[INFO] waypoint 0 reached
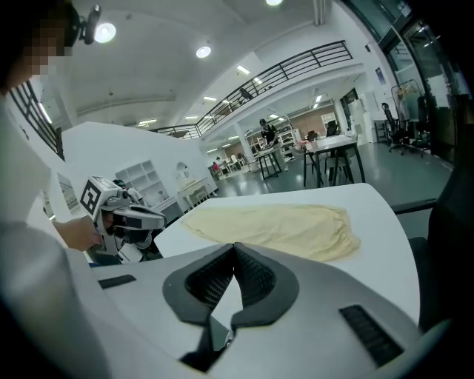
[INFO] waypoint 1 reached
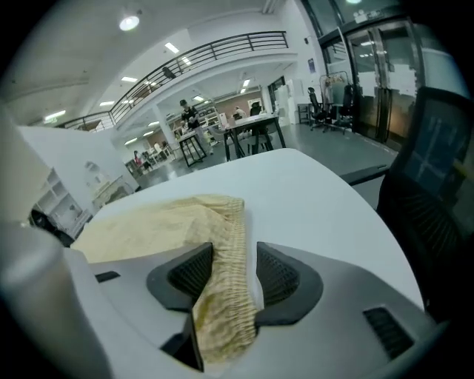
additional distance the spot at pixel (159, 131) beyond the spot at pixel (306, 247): 15.3 feet
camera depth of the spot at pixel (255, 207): 0.5 feet
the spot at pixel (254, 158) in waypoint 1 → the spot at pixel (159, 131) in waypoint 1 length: 21.5 feet
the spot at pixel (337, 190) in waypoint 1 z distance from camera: 0.4 feet
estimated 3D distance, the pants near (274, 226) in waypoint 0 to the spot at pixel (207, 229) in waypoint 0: 1.1 feet
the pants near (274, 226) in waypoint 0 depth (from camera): 1.2 feet
